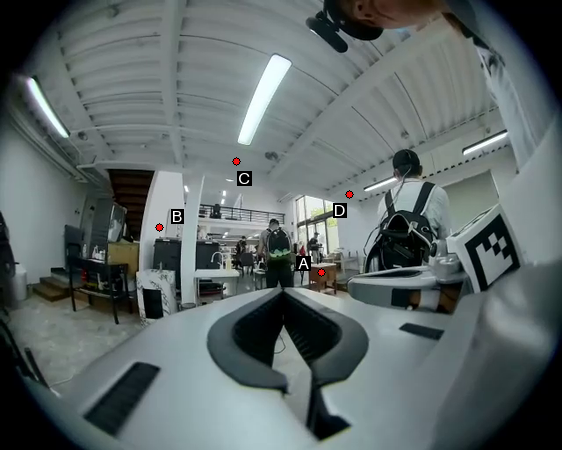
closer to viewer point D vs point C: point C
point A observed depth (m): 2.8
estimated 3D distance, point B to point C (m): 2.2
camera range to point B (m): 2.3
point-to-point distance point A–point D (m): 2.8
